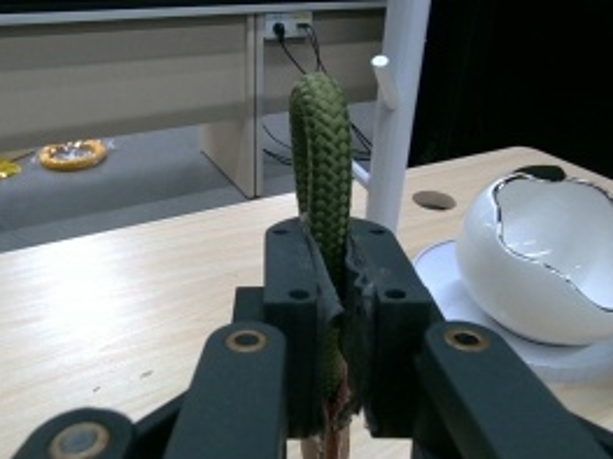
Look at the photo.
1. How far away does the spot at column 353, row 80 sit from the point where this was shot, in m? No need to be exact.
1.96 meters.
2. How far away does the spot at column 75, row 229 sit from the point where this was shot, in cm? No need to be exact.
168 centimeters.
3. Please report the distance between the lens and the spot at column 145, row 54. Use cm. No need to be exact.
151 centimeters.
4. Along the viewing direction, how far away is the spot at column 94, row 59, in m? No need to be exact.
1.44 meters.
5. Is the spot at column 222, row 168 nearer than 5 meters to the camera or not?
Yes.
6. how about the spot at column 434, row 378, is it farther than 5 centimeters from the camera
Yes.
